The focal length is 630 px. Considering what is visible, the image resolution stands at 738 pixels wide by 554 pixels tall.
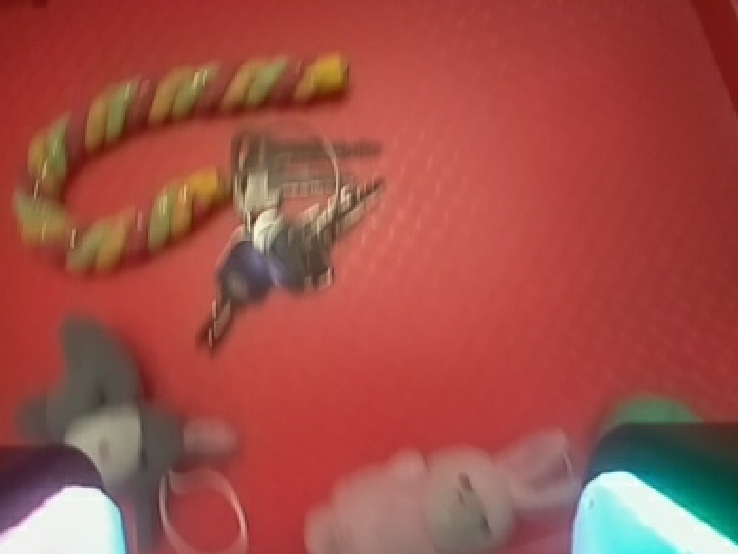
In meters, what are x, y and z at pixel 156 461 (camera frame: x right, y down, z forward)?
(-0.076, 0.067, 0.222)

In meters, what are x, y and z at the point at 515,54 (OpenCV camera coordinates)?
(0.063, -0.096, 0.269)

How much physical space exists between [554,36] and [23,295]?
0.25m

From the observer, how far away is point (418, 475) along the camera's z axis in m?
0.23

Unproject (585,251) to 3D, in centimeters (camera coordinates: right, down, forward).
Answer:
(8.9, -1.0, 26.2)

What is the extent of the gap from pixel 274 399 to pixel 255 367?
15mm

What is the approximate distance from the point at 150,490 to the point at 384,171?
15.4 centimetres

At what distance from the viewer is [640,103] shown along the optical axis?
270mm

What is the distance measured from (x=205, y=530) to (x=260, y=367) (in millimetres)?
67

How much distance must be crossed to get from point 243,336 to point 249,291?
1.8 cm

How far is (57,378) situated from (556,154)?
0.743 feet

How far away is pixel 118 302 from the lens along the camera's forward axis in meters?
0.25

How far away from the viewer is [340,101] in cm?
26.3

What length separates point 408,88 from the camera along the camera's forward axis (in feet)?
0.87

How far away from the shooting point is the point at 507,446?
252 mm

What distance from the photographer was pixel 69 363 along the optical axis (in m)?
0.23

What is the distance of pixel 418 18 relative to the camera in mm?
268

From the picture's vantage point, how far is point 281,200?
0.837 feet
